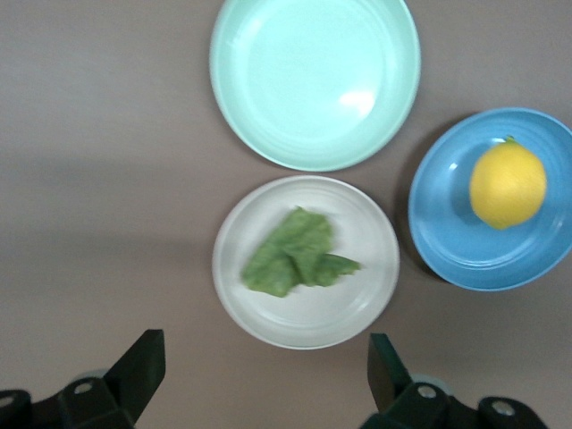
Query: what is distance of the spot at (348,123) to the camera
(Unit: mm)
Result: 359mm
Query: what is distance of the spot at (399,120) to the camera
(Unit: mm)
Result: 344mm
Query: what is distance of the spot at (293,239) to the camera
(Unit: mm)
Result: 363mm
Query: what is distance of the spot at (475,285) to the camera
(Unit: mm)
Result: 380mm
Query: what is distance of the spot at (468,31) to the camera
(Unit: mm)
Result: 349mm
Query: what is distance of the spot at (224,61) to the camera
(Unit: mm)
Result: 332mm
